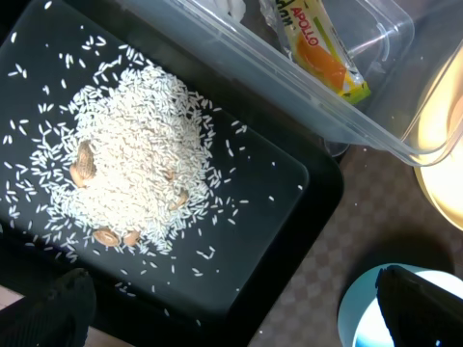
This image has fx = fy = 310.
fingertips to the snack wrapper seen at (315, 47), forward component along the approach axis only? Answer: 18.8 cm
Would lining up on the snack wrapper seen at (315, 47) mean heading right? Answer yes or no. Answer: yes
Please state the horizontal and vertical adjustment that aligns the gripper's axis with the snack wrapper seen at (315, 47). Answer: 6.4 cm right, 5.4 cm up
